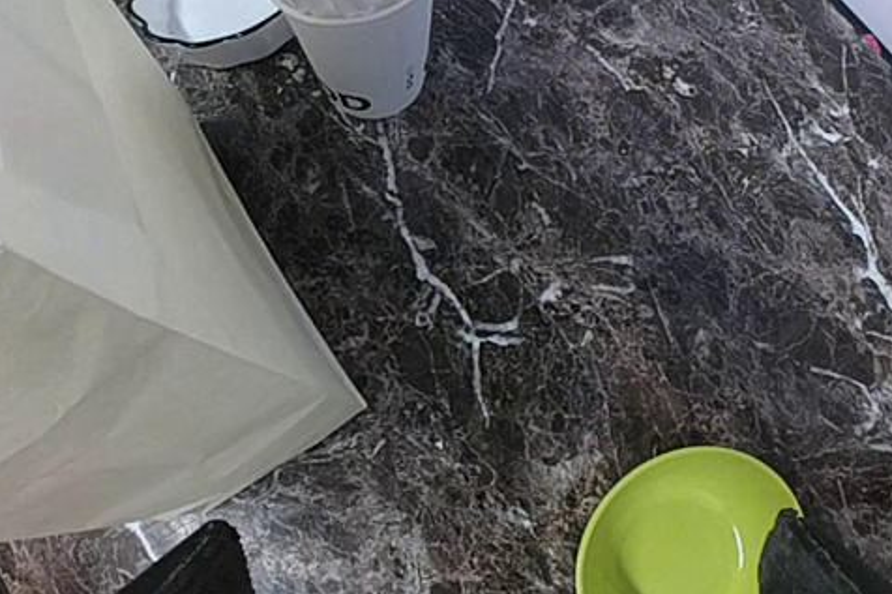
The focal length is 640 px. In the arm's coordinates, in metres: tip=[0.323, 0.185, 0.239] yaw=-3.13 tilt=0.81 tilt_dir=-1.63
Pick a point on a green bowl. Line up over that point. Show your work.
Green bowl: at (675, 536)
Spot straight below the gripper: (472, 502)
Error right in the picture ~ 0.102 m
Error up in the picture ~ -0.020 m
Picture right, in the arm's axes = (cos(yaw), sin(yaw)) = (cos(-3.13), sin(-3.13)) = (-1.000, -0.012)
Picture up, in the arm's axes = (-sin(yaw), cos(yaw)) = (0.012, -1.000)
Move = error right * picture right + error up * picture up = 0.102 * (-1.000, -0.012) + (-0.020) * (0.012, -1.000) = (-0.102, 0.019) m
Goal = tip + move = (0.323, 0.185) + (-0.102, 0.019) = (0.221, 0.204) m
Length of the move = sqrt((-0.102)**2 + 0.019**2) = 0.104 m
Lined up already (within 0.02 m)? 0.104 >= 0.02, so no
